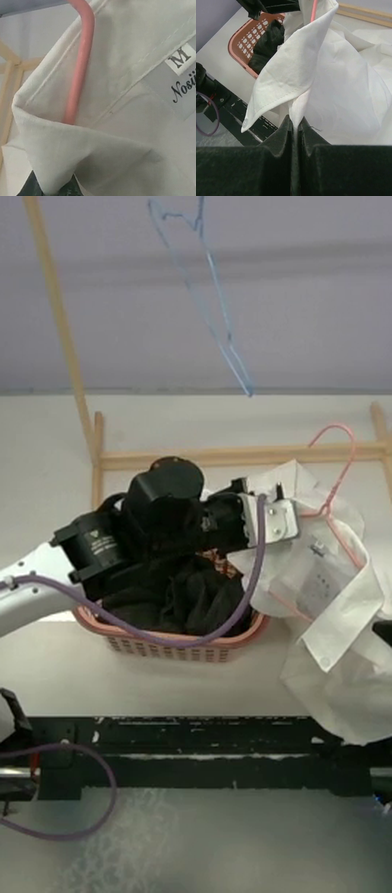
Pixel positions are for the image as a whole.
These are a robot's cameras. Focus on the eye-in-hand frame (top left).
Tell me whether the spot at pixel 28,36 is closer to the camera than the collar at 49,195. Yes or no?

no

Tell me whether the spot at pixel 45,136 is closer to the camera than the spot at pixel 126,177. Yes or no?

yes

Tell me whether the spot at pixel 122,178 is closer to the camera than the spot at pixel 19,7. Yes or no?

yes

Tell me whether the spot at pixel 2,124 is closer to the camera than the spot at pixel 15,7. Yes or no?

yes

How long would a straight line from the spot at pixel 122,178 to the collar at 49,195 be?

It's about 4.3 cm.

